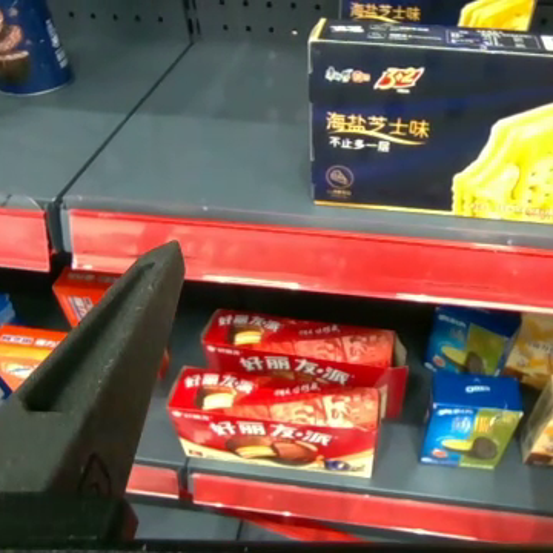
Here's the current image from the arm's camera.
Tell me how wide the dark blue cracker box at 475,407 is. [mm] 84
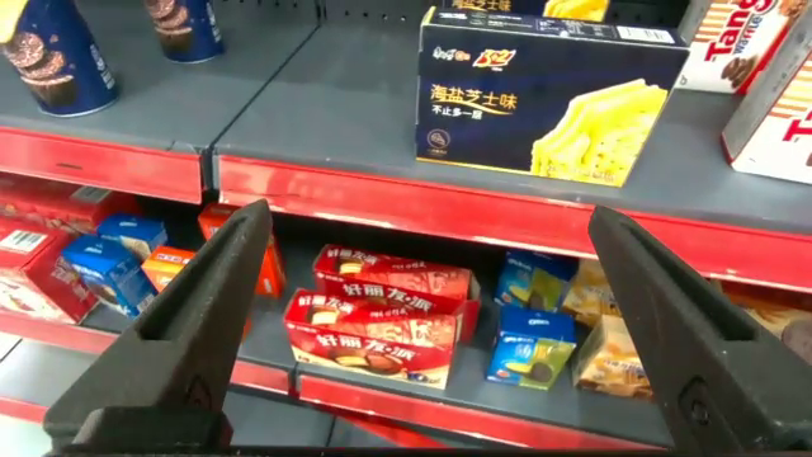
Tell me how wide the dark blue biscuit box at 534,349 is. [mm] 83
